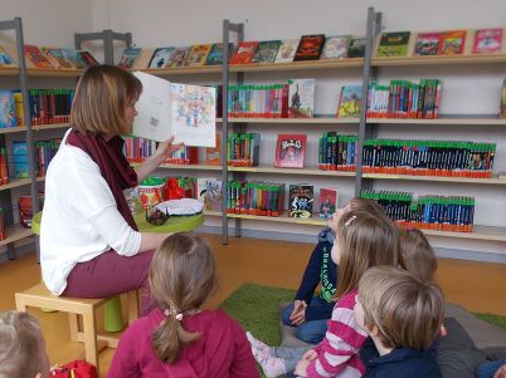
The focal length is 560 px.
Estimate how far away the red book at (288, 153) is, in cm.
470.3
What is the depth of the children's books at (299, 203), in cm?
471.9
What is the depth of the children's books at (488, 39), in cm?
384.6
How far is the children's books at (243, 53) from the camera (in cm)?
462.1
